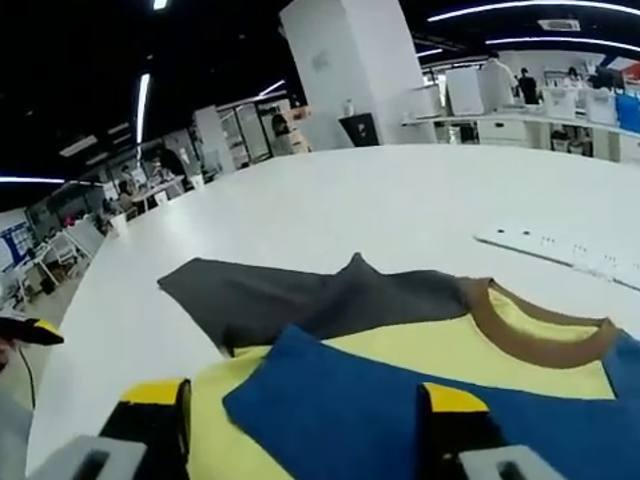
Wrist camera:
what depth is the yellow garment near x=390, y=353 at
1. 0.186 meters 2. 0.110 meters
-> 1
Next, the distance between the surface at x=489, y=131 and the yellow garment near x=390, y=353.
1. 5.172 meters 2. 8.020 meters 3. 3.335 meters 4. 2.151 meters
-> 4
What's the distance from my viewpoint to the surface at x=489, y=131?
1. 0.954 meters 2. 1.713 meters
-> 2
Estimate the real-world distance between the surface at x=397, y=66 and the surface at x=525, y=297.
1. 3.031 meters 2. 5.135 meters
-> 1
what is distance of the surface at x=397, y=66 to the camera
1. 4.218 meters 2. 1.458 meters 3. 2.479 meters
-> 3
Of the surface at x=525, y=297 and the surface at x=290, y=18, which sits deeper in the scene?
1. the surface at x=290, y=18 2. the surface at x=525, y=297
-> 1
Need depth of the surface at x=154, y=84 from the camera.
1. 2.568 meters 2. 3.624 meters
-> 2
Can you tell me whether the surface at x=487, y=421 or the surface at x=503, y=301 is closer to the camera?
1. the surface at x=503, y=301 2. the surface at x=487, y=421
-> 2
